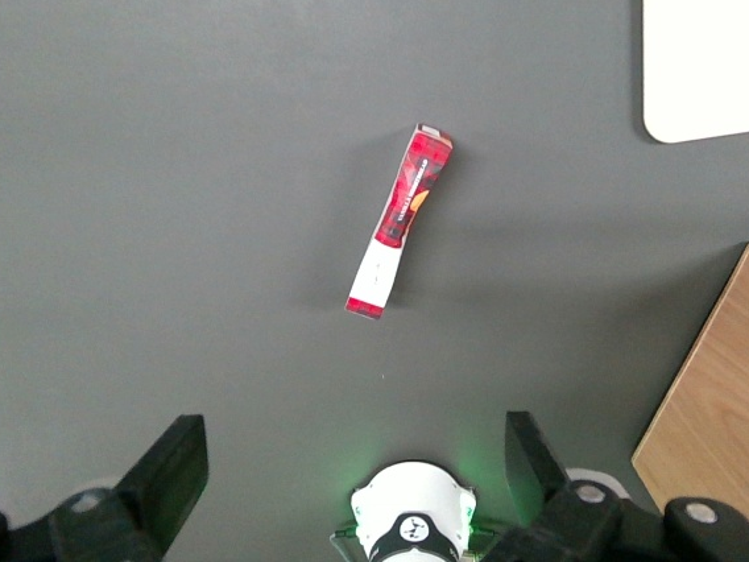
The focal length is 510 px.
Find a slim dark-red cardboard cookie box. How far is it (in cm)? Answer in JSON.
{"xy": [400, 220], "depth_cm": 55.0}
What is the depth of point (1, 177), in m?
0.610
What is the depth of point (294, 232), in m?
0.622
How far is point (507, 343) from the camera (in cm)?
65.5
